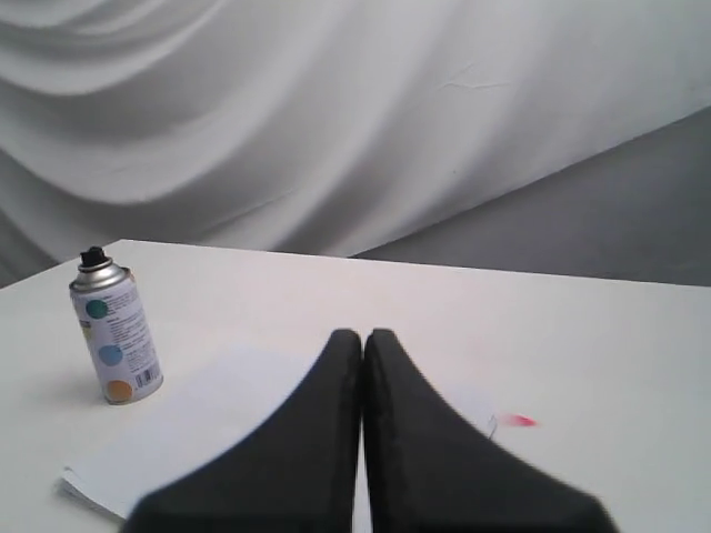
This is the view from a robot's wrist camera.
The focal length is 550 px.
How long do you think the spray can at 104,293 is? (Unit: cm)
16.1 cm
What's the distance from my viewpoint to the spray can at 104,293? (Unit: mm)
525 mm
